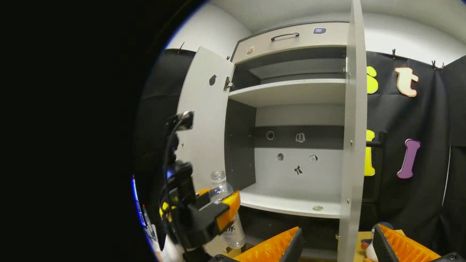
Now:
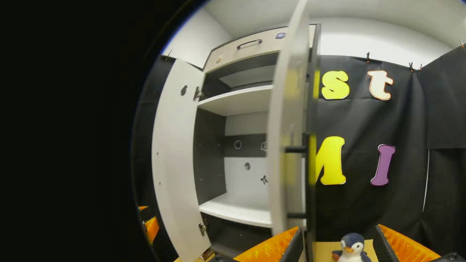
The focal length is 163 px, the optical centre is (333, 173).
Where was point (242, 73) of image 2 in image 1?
[275, 66]
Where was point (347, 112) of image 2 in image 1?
[377, 107]
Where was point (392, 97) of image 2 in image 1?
[418, 94]
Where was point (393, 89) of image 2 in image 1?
[419, 86]
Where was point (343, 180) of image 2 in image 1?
[372, 172]
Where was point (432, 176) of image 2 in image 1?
[452, 172]
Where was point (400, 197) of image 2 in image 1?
[422, 191]
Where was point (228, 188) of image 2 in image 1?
[258, 178]
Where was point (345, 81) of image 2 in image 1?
[374, 76]
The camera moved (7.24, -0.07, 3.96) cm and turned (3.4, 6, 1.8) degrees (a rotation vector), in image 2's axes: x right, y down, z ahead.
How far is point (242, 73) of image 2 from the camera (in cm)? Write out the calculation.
Same point in image 1: (275, 66)
Lens distortion: too large to triangulate
Depth ≈ 43.5 cm
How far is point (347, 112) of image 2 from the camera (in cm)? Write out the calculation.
Same point in image 1: (377, 107)
Lens distortion: too large to triangulate
Depth ≈ 91.0 cm
